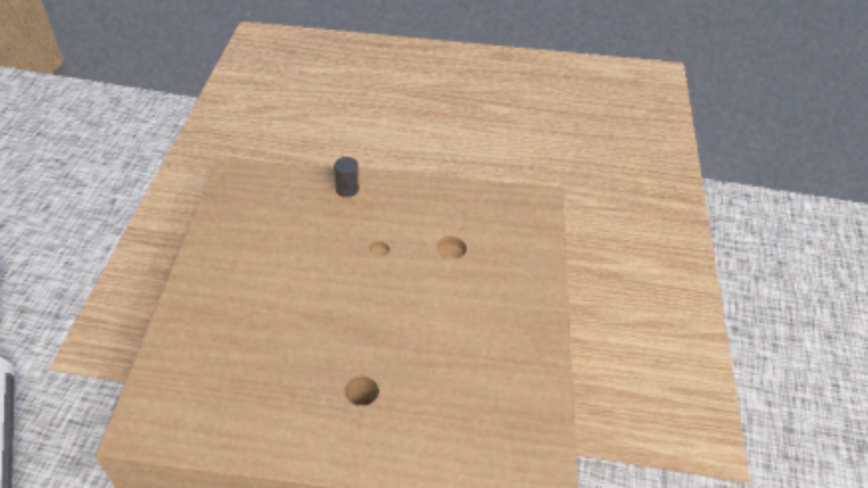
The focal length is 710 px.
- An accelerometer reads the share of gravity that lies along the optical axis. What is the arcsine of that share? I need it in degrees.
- 46 deg
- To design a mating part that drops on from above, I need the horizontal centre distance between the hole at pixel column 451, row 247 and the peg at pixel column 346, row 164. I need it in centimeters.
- 7 centimetres
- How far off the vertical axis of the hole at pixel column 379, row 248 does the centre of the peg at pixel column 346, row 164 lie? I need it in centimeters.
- 5 centimetres
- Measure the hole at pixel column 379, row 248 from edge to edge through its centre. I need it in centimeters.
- 1 centimetre
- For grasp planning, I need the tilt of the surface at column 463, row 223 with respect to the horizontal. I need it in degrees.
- 0 deg
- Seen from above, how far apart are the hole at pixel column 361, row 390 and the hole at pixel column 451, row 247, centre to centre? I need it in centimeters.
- 9 centimetres
